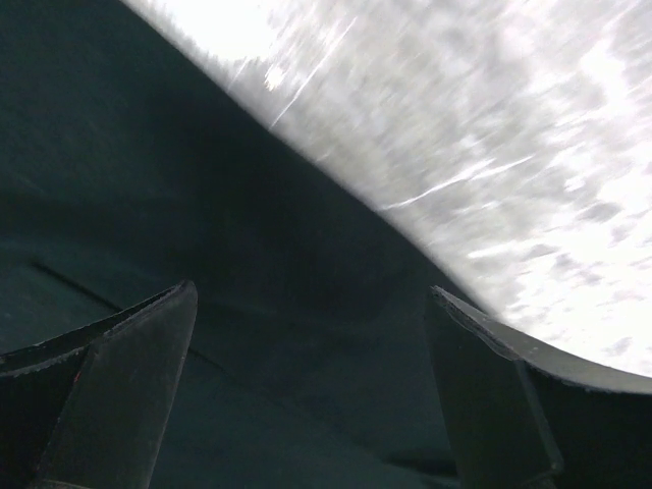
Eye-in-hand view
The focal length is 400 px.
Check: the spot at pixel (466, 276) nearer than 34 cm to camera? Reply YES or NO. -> YES
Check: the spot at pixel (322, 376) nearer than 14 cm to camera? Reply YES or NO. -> NO
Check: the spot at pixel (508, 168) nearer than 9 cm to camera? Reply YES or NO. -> NO
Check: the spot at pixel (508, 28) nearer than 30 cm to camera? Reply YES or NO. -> YES
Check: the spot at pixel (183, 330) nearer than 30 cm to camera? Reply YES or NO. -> YES
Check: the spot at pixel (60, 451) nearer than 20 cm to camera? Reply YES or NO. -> YES
